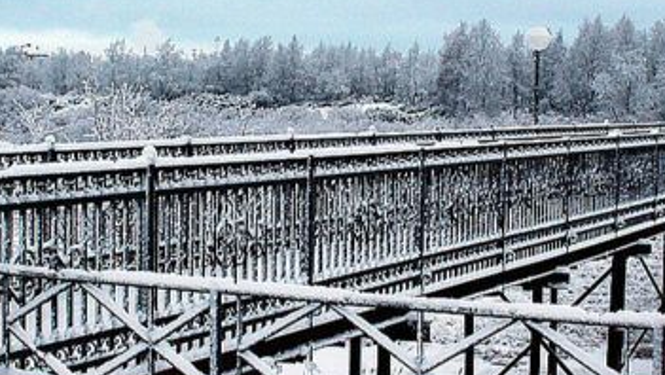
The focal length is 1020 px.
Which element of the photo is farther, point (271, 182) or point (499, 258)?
point (499, 258)

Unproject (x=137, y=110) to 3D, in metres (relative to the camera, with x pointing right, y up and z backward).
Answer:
(-8.61, 3.38, -44.70)

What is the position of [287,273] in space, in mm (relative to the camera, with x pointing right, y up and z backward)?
(-423, -789, -9484)

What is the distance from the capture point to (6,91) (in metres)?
73.6

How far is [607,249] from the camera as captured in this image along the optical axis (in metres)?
15.8

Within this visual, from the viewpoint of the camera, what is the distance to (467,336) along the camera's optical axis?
22.8ft

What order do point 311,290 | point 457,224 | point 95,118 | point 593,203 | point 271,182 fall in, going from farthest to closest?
point 95,118 > point 593,203 > point 457,224 > point 271,182 > point 311,290

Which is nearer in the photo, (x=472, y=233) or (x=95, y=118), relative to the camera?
(x=472, y=233)

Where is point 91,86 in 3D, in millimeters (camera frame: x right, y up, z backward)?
(-11143, 4689, -46799)

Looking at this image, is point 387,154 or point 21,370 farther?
point 387,154

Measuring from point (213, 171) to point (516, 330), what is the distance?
21693mm

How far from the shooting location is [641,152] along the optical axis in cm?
1736

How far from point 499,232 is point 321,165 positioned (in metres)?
3.73

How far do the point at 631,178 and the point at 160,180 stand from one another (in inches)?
432

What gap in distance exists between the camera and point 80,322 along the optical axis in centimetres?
830

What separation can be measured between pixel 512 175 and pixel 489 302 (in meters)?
6.50

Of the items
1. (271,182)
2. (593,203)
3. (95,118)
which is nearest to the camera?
(271,182)

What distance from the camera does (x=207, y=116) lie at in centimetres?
5689

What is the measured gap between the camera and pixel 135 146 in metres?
13.7

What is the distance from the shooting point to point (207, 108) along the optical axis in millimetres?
57923

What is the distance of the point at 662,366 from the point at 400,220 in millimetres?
4990

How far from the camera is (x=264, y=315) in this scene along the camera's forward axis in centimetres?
893

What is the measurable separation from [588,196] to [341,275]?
6.39 meters
